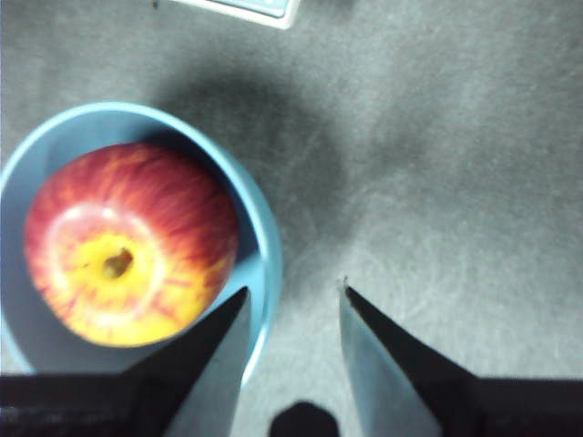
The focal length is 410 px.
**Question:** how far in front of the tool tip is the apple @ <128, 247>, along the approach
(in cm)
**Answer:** around 0.8cm

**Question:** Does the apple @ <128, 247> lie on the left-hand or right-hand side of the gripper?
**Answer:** left

